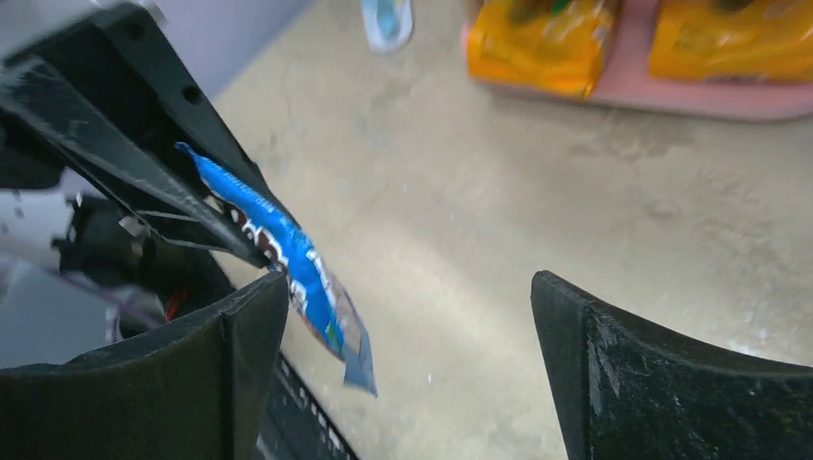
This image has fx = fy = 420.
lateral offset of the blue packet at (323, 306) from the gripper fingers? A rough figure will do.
3 cm left.
